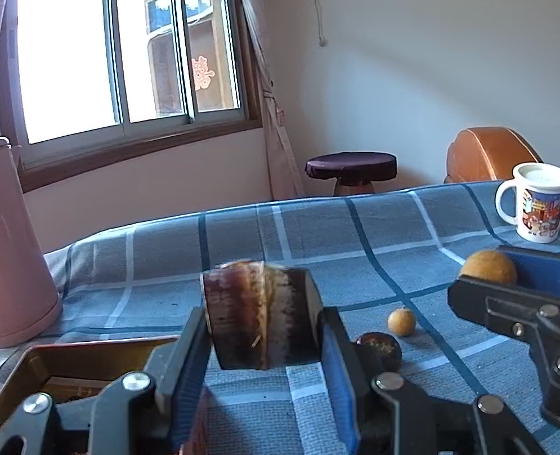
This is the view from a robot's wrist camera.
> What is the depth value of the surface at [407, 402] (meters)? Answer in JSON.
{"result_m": 0.07}
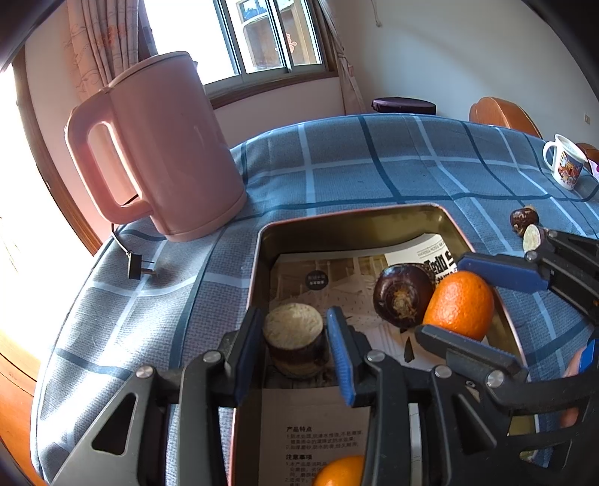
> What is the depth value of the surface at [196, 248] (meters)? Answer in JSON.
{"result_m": 0.25}
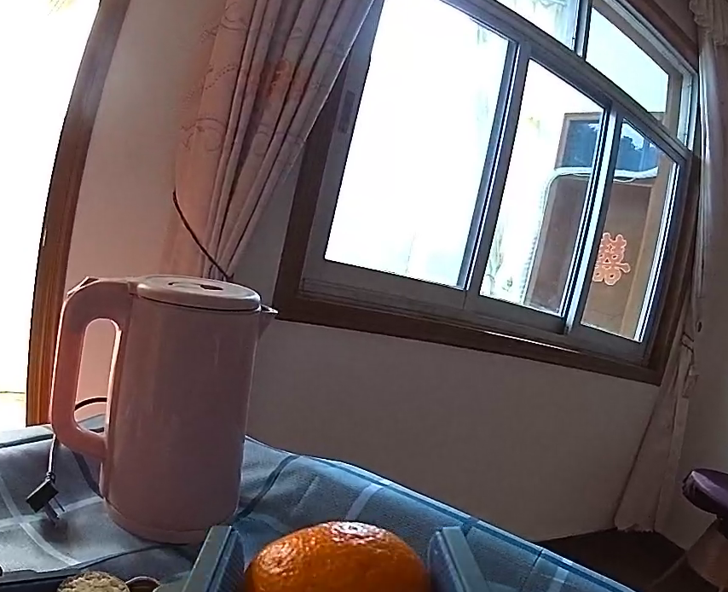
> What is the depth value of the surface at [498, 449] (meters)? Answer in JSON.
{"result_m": 1.67}
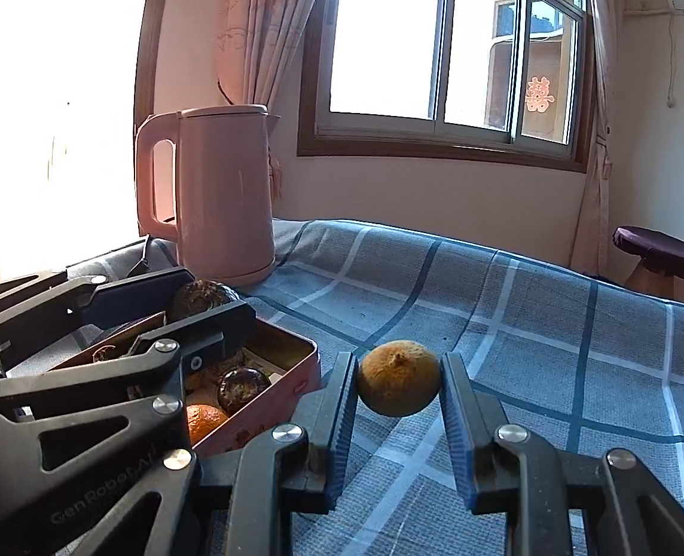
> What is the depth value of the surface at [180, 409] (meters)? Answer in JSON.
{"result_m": 0.08}
